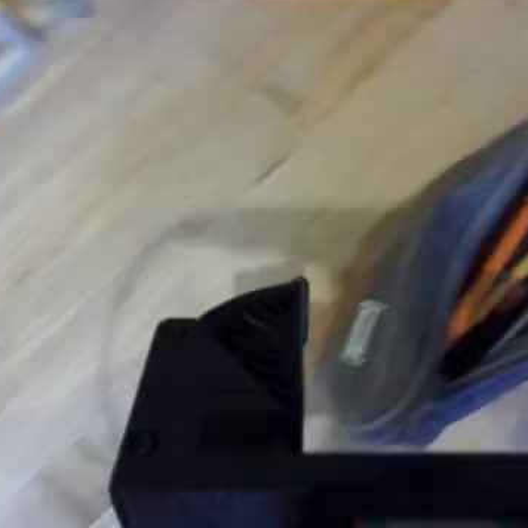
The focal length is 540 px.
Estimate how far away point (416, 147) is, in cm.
36.4
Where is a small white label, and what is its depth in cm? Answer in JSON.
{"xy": [371, 307], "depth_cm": 32.2}
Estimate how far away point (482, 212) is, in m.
0.28
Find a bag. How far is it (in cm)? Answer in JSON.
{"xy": [411, 378], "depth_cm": 26.3}
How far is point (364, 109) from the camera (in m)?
0.36
